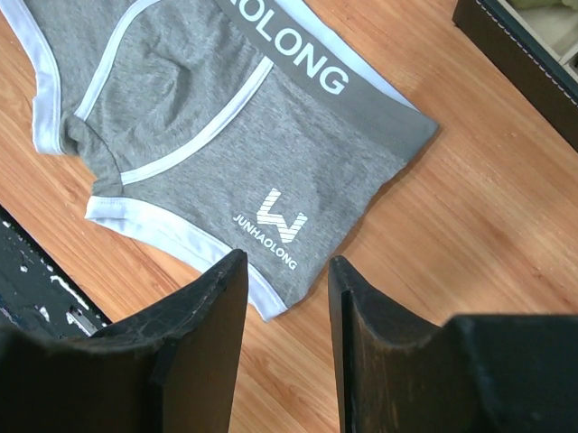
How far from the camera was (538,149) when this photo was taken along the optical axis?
0.777 feet

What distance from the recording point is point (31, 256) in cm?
34.7

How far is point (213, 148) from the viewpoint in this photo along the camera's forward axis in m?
0.284

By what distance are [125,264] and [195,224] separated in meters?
0.076

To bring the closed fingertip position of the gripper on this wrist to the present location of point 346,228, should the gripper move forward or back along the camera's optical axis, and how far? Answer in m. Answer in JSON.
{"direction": "forward", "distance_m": 0.117}

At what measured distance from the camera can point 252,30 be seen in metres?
0.271

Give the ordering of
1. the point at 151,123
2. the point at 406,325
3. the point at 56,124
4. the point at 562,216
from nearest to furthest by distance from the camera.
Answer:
the point at 406,325
the point at 562,216
the point at 151,123
the point at 56,124

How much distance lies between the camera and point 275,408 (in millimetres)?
298

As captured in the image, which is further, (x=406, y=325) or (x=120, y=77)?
(x=120, y=77)

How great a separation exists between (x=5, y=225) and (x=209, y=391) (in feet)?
1.150

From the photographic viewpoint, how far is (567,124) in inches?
8.52

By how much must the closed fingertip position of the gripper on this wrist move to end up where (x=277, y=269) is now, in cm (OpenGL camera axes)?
(-0.7, -2.1, -13.2)

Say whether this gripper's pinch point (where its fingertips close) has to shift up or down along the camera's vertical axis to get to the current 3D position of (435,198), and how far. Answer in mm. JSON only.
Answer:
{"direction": "up", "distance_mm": 29}

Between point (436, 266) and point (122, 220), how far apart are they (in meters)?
0.239

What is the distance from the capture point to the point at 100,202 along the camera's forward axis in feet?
1.007

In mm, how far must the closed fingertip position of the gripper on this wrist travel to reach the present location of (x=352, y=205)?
125

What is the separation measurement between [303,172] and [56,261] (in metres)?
0.233

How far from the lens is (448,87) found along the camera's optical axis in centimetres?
24.8

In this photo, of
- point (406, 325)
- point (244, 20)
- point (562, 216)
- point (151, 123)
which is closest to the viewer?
point (406, 325)

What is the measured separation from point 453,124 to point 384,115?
0.148 ft

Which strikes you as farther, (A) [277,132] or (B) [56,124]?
(B) [56,124]

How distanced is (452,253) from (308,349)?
0.407 feet

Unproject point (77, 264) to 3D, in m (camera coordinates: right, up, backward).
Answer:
(-0.180, -0.041, -0.334)

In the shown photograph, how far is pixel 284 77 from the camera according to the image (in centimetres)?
26.8

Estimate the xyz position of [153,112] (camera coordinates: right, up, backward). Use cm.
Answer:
(-10.0, 7.8, -29.1)

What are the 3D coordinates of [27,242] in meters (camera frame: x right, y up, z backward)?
(-0.231, -0.023, -0.348)
